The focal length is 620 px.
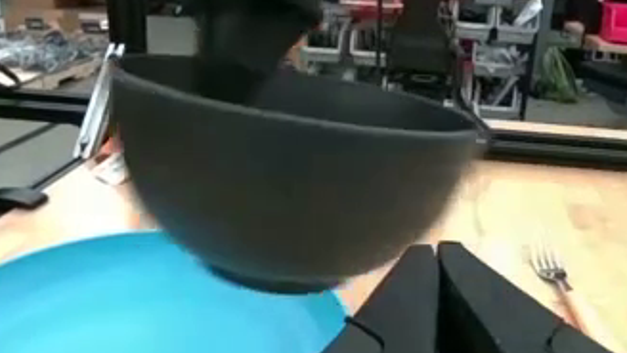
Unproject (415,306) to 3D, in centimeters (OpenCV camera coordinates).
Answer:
(1.3, 1.6, 7.8)

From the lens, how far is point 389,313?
75mm

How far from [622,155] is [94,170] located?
1.955 feet

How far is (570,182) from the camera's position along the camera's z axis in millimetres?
673

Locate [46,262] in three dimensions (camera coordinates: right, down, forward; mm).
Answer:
(-180, 58, 440)

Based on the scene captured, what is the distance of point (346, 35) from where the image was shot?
2321mm

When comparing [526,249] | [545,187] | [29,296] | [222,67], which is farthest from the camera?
[545,187]

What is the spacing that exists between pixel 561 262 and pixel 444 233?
4.07 inches

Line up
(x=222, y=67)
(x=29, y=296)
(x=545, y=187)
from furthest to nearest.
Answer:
(x=545, y=187), (x=29, y=296), (x=222, y=67)

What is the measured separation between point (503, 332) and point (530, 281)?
44.0 centimetres

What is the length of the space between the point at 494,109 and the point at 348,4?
67.6 centimetres

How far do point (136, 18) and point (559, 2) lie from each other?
91.80 inches

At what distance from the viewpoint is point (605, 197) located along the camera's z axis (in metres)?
0.635

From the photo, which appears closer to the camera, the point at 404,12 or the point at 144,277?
the point at 144,277

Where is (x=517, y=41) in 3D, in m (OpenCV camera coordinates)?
(0.770, -0.512, 2.261)

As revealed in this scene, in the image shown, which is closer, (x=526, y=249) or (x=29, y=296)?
(x=29, y=296)

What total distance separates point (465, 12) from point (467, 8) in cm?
1.6

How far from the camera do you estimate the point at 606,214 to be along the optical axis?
1.949ft

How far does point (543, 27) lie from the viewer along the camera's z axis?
93.57 inches

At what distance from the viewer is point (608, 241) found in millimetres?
542

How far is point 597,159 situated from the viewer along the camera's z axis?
716mm

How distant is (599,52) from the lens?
235.8 cm

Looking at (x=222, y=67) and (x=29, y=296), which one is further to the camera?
(x=29, y=296)
